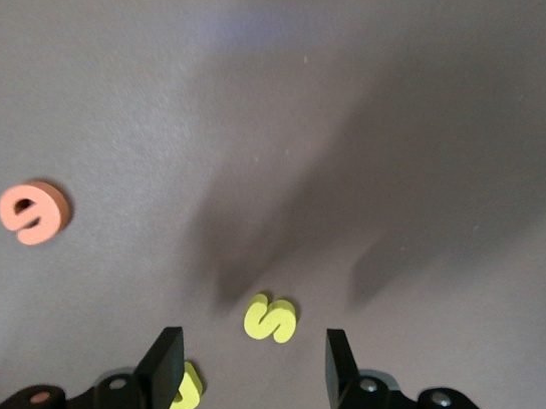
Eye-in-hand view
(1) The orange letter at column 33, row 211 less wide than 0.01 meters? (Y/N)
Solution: N
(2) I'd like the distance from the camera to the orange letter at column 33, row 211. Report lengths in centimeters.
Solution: Roughly 16.4 centimeters
